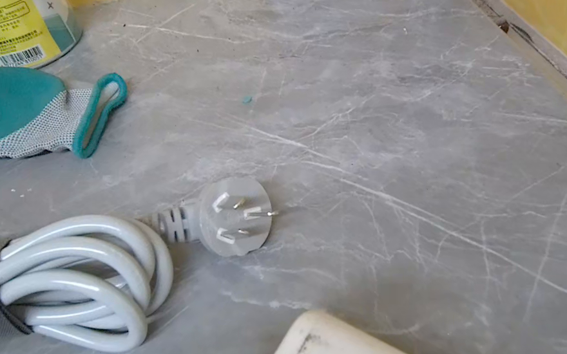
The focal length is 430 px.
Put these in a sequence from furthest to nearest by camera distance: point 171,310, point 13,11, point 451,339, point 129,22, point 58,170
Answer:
point 129,22 → point 13,11 → point 58,170 → point 171,310 → point 451,339

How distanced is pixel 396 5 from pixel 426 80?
0.337ft

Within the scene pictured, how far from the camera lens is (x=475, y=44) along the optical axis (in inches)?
11.98

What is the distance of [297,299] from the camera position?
189mm

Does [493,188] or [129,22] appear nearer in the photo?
[493,188]

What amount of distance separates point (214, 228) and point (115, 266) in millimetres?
45

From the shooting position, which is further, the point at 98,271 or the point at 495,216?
the point at 495,216

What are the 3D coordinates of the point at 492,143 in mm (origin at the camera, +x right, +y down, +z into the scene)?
(118, -17, 237)

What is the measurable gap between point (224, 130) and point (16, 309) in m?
0.144

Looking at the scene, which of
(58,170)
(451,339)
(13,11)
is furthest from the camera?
(13,11)

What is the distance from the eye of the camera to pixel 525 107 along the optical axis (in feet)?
0.835

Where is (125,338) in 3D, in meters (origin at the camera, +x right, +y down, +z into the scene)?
(-0.064, 0.062, 0.180)

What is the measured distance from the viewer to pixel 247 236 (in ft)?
0.667

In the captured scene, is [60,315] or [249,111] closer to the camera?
[60,315]

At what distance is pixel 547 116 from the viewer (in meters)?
0.248

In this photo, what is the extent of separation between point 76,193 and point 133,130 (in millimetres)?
52

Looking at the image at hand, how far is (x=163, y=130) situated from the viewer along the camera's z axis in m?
0.285

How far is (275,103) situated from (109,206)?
0.116m

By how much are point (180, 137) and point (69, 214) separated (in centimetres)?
7.5

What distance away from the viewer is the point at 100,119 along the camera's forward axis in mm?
285

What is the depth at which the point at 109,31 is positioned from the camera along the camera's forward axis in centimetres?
39.4

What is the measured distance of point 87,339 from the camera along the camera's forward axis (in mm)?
184

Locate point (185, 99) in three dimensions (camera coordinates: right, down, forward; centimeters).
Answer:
(-6.5, -4.9, 30.3)
